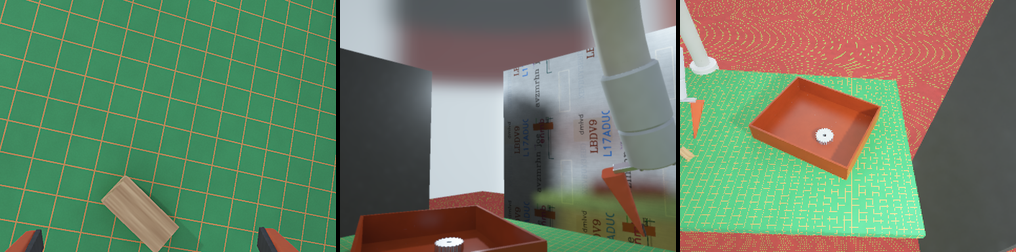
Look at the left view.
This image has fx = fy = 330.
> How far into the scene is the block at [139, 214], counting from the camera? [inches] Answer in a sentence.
Measured from the camera, the block at [139, 214] is 7.3 inches away.
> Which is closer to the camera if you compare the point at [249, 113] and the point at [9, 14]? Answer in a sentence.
Of the point at [249, 113] and the point at [9, 14], the lower depth value goes to the point at [9, 14].
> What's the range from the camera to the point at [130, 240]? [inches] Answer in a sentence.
In camera coordinates, the point at [130, 240] has a depth of 7.6 inches.
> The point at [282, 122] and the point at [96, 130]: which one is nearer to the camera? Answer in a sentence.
In this photo, of the point at [282, 122] and the point at [96, 130], the one closer to the camera is the point at [96, 130].
